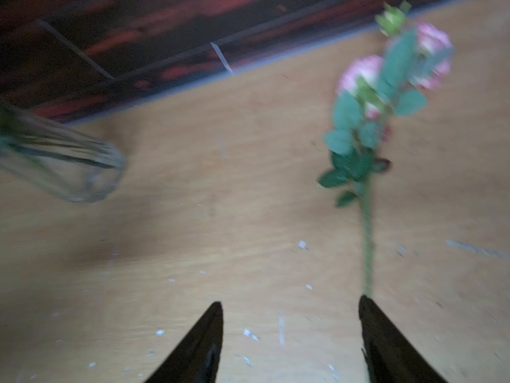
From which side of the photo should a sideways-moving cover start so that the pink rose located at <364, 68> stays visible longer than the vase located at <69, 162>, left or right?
Left.
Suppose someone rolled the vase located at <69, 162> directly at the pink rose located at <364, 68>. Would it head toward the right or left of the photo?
Right.
